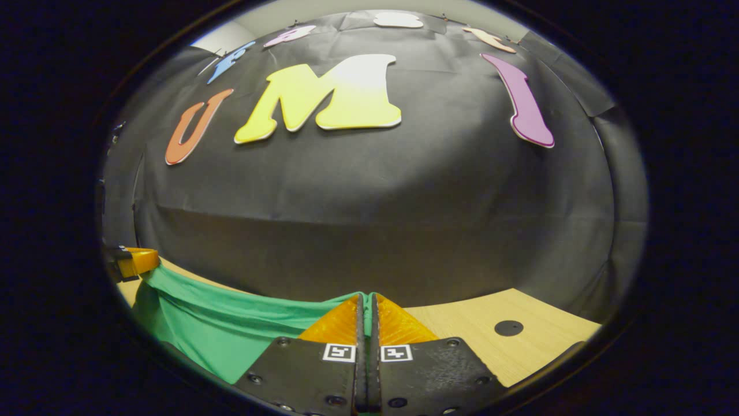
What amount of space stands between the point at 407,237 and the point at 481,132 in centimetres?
24.3

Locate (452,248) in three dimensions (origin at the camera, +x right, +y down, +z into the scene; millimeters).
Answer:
(134, 64, 277)

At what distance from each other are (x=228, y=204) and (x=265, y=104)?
264 millimetres

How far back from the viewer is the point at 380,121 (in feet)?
0.888

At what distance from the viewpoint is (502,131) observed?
240 millimetres

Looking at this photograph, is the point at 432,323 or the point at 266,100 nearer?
the point at 432,323

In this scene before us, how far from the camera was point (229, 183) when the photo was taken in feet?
0.913

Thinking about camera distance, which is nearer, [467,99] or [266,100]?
[467,99]

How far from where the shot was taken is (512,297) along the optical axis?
28.0 centimetres

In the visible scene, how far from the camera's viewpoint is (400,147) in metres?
0.265

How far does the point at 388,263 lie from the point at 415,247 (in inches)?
2.04

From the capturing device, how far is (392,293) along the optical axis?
29.3cm

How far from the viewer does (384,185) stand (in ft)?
0.868

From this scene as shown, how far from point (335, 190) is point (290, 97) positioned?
0.273m

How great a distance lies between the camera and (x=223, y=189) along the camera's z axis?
27.7cm

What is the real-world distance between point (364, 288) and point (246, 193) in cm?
28.2

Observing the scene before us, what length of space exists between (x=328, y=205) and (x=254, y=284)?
0.244 metres

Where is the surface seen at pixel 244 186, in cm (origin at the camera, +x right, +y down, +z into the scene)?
(-23.1, -5.7, 27.7)

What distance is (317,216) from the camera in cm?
27.1

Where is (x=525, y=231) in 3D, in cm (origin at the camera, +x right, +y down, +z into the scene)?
(30.8, 4.0, 26.9)
